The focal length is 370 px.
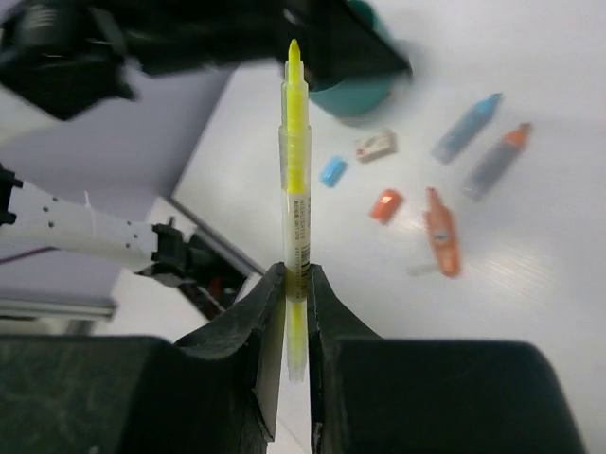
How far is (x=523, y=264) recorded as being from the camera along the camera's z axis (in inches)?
15.11

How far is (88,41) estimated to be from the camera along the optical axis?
23.4 cm

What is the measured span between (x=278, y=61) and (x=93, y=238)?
0.365 metres

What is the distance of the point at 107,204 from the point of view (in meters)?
0.805

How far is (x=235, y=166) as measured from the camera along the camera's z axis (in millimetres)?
734

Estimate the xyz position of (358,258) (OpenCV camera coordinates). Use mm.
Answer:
(64, 47, 509)

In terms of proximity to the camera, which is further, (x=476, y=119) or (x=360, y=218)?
(x=360, y=218)

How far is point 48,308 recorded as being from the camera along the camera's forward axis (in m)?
0.764

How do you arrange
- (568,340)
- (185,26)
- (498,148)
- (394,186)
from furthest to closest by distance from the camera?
(394,186)
(498,148)
(568,340)
(185,26)

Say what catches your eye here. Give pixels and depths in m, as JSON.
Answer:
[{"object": "yellow pen", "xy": [295, 162], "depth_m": 0.114}]

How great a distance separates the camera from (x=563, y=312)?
0.352 metres

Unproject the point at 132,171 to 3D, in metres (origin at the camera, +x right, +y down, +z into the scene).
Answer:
(-0.394, -0.116, 0.813)

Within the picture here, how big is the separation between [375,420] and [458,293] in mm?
423

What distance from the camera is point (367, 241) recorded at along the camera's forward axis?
505mm

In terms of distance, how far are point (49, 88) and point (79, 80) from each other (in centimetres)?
2.1

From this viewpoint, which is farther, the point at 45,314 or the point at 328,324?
the point at 45,314

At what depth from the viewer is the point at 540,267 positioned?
1.227ft

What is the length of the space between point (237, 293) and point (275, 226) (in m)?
0.130
